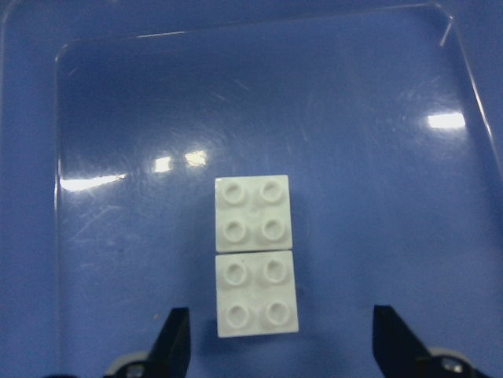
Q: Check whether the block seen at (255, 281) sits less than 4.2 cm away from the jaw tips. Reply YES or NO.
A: YES
